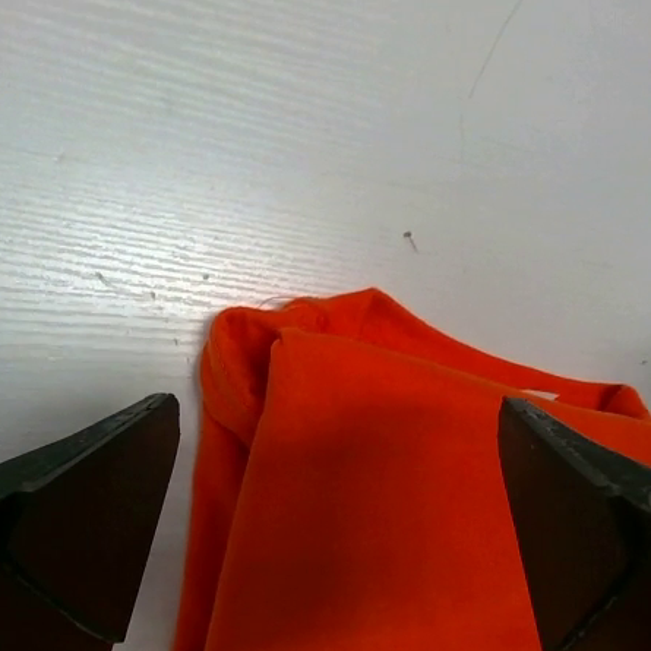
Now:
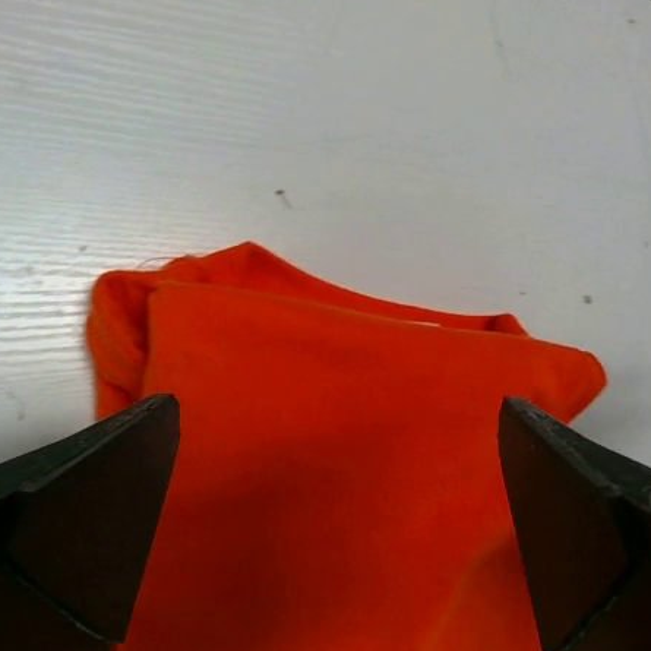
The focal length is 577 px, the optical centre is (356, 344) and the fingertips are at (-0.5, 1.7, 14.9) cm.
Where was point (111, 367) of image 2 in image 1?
[221, 407]
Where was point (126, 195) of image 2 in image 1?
[255, 226]
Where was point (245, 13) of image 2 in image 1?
[395, 44]
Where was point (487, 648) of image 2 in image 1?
out of view
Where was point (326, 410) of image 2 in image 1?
[432, 477]
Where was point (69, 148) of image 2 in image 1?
[206, 173]
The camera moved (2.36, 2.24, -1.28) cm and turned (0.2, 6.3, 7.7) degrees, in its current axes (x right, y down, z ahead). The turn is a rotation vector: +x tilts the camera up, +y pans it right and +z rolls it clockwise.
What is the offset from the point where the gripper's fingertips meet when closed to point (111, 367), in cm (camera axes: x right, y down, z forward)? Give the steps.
Same point in image 1: (221, 407)
Lens distortion: small
With the camera's turn undone = (221, 407) rotated by (-0.2, -6.3, -7.7) degrees = (162, 434)
Shift in y = 434 - 367 = 67 px
Pixels from centre = 434 - 344 = 90 px
Depth = (focal length * move down - pixels from centre * move ahead) / shift = (577 * 2.24 - 90 * (-1.28)) / 67 = (1292.48 - (-115.2)) / 67 = 1407.68 / 67 = 21.0 cm
Right of the camera = (x - centre x) * depth / focal length = (111 - 356) * 21.0 / 577 = -8.9 cm
Down from the camera = (y - centre y) * depth / focal length = (367 - 344) * 21.0 / 577 = 0.8 cm
From the fingertips = (right, down, depth) - fingertips = (-8.9, 0.8, 21.0) - (-0.5, 1.7, 14.9) = (-8.4, -0.9, 6.1) cm
Between the fingers? no
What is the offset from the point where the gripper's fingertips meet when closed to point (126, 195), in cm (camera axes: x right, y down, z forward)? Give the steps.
Same point in image 1: (255, 226)
Lens distortion: small
With the camera's turn undone = (255, 226) rotated by (-0.2, -6.3, -7.7) degrees = (173, 244)
Shift in y = 244 - 195 = 49 px
Pixels from centre = 244 - 344 = -100 px
Depth = (focal length * move down - pixels from centre * move ahead) / shift = (577 * 2.24 - (-100) * (-1.28)) / 49 = (1292.48 - 128) / 49 = 1164.48 / 49 = 23.8 cm
Right of the camera = (x - centre x) * depth / focal length = (126 - 356) * 23.8 / 577 = -9.5 cm
Down from the camera = (y - centre y) * depth / focal length = (195 - 344) * 23.8 / 577 = -6.1 cm
From the fingertips = (right, down, depth) - fingertips = (-9.5, -6.1, 23.8) - (-0.5, 1.7, 14.9) = (-9.0, -7.8, 8.9) cm
Between the fingers? no
